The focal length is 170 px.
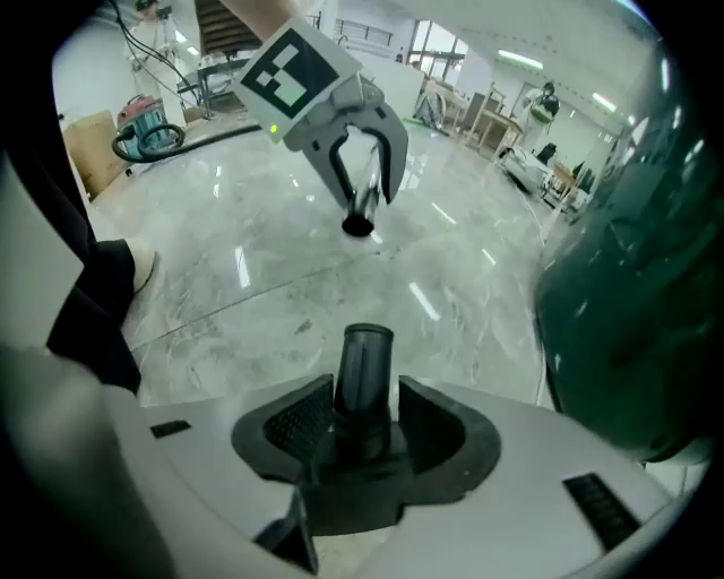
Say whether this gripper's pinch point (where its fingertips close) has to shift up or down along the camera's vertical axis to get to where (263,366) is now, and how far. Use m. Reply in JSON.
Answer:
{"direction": "down", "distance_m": 0.024}

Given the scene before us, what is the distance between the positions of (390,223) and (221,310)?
29.4cm

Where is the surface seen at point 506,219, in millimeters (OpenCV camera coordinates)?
(459, -226, 432)

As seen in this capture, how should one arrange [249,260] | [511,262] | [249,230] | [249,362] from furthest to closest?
[511,262]
[249,230]
[249,260]
[249,362]

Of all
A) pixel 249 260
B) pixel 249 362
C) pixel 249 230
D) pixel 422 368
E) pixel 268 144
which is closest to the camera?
pixel 249 362

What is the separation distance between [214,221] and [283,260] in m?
0.187

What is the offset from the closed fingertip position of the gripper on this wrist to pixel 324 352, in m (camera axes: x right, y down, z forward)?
(-0.034, 0.011, 0.062)

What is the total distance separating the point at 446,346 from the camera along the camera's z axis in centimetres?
19.3

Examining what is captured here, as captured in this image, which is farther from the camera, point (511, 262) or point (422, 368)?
point (511, 262)

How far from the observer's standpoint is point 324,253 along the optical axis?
236 mm

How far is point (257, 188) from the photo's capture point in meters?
0.306

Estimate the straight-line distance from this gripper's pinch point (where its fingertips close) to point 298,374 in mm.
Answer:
79

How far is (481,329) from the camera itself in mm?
214

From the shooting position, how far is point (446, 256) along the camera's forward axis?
0.910 feet

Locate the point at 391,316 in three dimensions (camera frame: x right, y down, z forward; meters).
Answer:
(0.034, 0.031, 0.202)

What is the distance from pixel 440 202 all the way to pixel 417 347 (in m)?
0.369

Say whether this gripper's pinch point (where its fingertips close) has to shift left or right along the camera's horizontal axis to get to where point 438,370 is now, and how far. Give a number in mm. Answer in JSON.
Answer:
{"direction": "right", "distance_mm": 92}

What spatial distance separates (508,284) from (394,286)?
0.246 metres

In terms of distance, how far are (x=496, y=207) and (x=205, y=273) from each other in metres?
0.774

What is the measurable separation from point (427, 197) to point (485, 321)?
32.2 centimetres

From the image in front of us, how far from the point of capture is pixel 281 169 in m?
0.362

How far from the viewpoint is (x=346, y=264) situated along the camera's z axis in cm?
23.2

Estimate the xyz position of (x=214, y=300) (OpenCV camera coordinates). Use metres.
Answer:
(-0.186, 0.013, 0.173)

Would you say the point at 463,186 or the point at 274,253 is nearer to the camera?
the point at 274,253

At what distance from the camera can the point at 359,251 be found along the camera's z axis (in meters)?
0.247

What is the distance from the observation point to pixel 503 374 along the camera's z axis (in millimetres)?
184

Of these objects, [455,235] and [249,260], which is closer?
[249,260]
